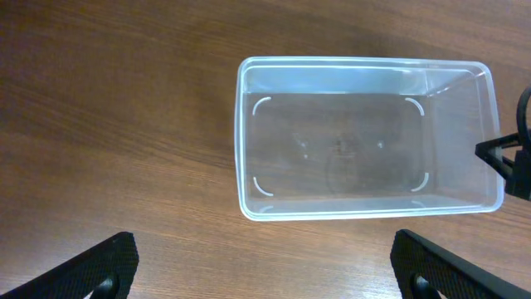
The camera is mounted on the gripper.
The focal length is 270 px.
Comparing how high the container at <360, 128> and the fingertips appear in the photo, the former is higher.
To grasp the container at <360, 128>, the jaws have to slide right.
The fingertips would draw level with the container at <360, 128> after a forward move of 13 inches.
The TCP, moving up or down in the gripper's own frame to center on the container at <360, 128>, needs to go 3 inches down.
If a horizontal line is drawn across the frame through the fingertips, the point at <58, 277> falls below it.
